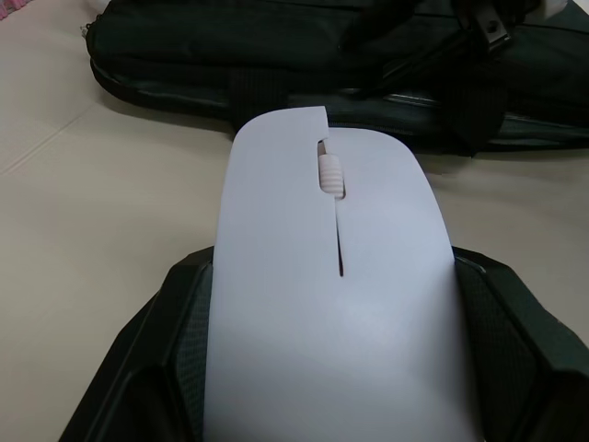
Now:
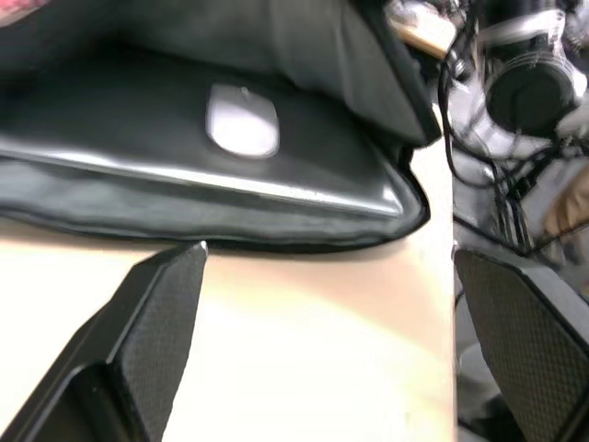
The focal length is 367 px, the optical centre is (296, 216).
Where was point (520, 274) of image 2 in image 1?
on the gripper
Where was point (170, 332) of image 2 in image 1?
on the gripper
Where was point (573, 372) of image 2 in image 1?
on the gripper
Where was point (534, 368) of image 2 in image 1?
on the gripper
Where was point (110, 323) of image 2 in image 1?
on the gripper
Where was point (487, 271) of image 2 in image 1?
on the gripper
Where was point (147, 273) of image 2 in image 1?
on the gripper
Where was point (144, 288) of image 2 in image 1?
on the gripper
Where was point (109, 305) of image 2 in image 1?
on the gripper
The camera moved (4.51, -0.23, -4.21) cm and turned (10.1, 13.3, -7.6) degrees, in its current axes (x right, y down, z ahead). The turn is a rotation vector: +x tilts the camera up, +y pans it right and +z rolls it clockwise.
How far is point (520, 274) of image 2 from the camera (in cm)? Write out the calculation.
Same point in image 1: it moves with the camera, so can't triangulate
Depth ≈ 7.3 cm
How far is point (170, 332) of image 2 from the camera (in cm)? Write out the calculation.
Same point in image 1: it moves with the camera, so can't triangulate
Depth ≈ 7.4 cm
